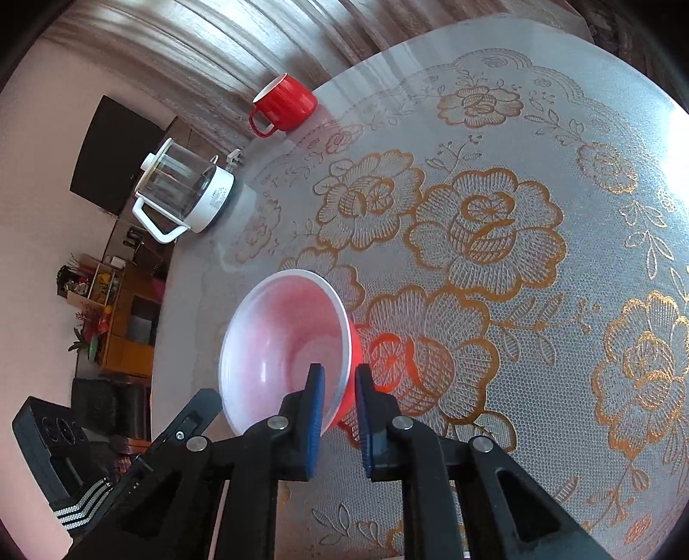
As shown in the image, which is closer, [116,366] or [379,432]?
[379,432]

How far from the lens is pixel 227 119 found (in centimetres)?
124.4

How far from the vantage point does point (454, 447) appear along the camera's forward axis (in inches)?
2.61

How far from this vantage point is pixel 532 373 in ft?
0.365

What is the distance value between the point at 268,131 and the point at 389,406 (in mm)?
503

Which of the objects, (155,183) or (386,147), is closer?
(386,147)

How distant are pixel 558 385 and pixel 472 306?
0.235ft

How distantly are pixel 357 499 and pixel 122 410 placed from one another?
2.863 metres

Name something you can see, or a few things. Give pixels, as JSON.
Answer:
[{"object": "round table", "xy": [560, 216]}]

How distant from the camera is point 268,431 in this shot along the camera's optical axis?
0.234 feet

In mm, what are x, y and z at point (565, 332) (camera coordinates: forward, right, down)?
(105, 125, 17)

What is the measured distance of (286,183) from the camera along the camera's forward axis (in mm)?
325

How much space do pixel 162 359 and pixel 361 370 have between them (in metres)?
0.447

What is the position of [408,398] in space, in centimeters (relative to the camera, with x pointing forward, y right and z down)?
(14.9, 4.2, 5.8)

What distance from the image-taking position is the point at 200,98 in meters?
1.062

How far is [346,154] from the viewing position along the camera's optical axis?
10.69 inches

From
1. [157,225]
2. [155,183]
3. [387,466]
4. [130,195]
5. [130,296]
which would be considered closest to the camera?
[387,466]

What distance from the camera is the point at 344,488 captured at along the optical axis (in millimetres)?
148
